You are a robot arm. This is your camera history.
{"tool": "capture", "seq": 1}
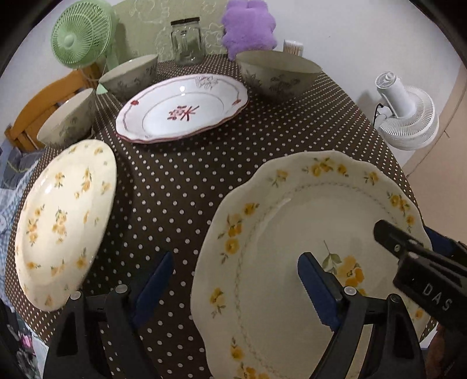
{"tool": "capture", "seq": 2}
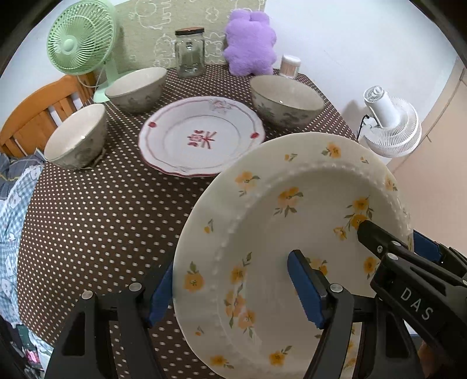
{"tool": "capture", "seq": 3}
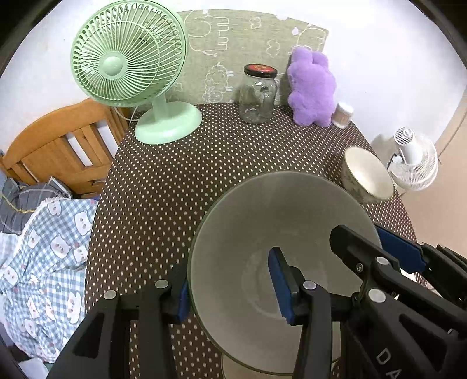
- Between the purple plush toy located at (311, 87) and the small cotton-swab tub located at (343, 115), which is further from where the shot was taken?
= small cotton-swab tub
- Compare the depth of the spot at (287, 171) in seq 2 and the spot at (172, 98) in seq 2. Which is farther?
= spot at (172, 98) in seq 2
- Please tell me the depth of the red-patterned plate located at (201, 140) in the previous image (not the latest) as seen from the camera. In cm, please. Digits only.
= 24.3
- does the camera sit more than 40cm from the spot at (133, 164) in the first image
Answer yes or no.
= No.
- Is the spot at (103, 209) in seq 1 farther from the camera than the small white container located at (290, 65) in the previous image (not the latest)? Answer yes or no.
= No.
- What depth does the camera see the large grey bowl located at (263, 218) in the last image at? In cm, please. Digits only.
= 12.2
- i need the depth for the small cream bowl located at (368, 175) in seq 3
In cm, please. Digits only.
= 29.6
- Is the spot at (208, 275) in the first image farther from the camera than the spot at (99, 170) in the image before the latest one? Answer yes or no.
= No.
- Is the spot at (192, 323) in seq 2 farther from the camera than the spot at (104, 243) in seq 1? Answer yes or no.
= No.
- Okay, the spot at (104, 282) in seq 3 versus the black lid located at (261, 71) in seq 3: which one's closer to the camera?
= spot at (104, 282) in seq 3
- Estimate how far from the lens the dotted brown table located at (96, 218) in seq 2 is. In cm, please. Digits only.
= 18.0
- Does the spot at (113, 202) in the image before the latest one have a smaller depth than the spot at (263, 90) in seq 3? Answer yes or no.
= Yes.
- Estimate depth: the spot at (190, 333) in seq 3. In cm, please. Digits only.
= 18.1
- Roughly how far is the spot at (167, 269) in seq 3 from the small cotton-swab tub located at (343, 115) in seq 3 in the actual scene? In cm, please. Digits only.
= 55.4
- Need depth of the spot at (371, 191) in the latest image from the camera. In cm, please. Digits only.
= 28.9
